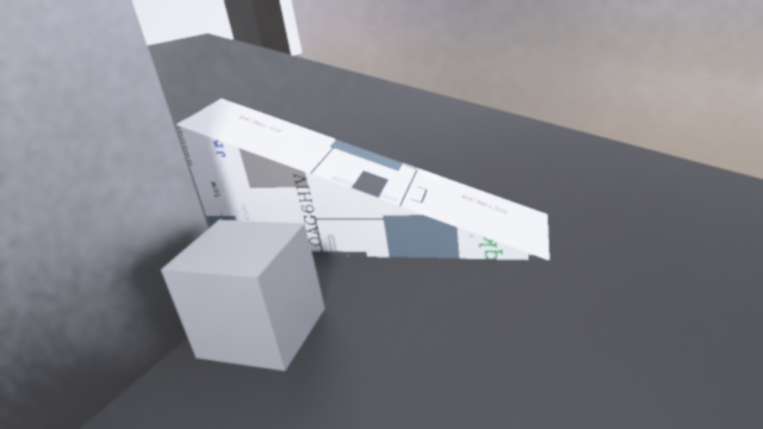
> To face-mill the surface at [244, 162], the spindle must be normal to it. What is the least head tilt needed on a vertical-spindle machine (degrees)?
90
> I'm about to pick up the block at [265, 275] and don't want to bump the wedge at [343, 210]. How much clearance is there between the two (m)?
0.040
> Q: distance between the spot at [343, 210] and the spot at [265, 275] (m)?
0.078
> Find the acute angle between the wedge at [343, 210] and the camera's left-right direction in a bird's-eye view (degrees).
14
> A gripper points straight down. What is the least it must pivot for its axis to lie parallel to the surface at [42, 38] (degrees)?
0
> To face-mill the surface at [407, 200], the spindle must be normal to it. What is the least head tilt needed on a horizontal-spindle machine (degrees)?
67
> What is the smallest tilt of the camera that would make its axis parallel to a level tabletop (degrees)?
27
